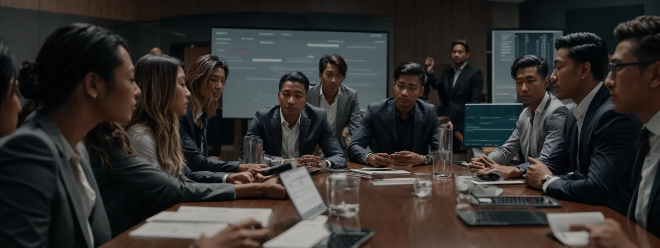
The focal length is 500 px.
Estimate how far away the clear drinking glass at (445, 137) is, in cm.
257.6
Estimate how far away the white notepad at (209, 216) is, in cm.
151.7
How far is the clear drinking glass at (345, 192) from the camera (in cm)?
158.9
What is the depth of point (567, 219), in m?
1.317
